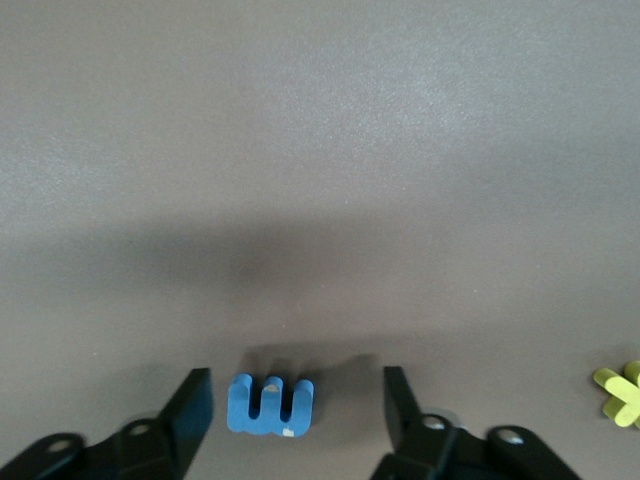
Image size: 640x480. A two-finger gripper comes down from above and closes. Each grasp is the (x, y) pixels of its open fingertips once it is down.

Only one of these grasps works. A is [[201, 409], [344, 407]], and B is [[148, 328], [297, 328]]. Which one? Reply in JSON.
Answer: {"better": "A", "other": "misses"}

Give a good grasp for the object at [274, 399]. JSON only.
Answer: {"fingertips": [[270, 446], [274, 352]]}

